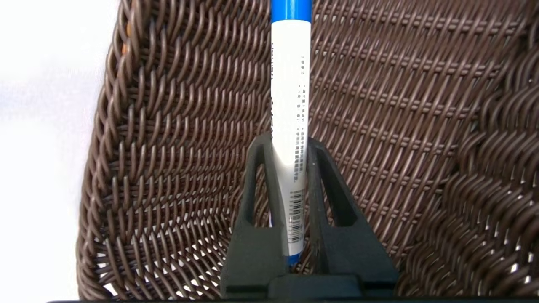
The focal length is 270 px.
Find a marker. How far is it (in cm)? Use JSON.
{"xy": [289, 152], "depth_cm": 11.5}
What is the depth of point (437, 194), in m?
0.146
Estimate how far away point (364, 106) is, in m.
0.162
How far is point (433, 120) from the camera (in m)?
0.145
